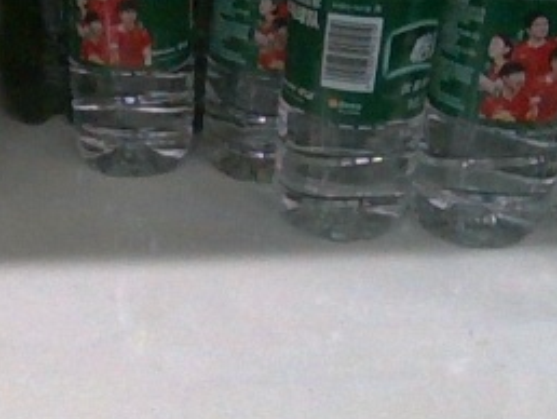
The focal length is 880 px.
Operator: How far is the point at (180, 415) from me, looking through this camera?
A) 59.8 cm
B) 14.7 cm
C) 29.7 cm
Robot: C) 29.7 cm
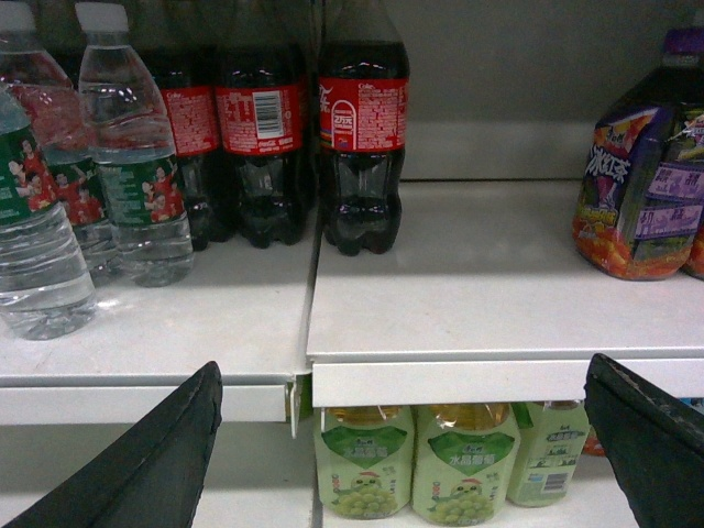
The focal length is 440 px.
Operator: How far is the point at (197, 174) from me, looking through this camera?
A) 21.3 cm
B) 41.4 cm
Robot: B) 41.4 cm
